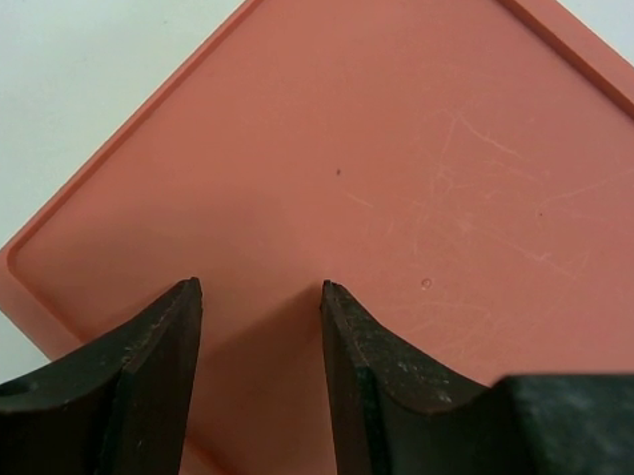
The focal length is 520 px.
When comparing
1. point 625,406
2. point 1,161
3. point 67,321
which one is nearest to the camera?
point 625,406

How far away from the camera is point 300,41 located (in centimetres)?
15.7

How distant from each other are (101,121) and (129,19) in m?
0.065

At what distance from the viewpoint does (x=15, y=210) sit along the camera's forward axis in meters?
0.290

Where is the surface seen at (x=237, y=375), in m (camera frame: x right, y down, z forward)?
(-0.023, 0.040, 0.150)

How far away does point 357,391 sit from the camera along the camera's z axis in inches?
3.35

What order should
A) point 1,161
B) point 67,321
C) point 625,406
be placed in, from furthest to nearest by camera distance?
point 1,161 > point 67,321 > point 625,406

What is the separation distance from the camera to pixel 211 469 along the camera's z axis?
0.146m

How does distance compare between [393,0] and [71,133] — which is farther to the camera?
[71,133]

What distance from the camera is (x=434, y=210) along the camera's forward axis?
0.157 meters

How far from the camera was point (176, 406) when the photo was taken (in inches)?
4.75

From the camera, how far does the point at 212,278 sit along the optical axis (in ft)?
0.497

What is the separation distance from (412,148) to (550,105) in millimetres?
44

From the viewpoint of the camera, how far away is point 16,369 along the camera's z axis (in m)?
0.285

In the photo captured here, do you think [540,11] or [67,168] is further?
[67,168]

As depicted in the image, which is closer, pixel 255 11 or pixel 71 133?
pixel 255 11

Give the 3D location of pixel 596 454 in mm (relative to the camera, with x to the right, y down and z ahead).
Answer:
(17, 13, 32)

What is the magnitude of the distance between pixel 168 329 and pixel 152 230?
4.9 cm

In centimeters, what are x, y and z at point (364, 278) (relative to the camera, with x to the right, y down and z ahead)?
(1.4, 1.2, 15.5)

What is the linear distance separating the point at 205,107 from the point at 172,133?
13 mm

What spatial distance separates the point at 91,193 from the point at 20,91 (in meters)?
0.196

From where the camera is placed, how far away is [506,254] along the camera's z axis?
0.157m

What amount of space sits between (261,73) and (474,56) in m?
0.065
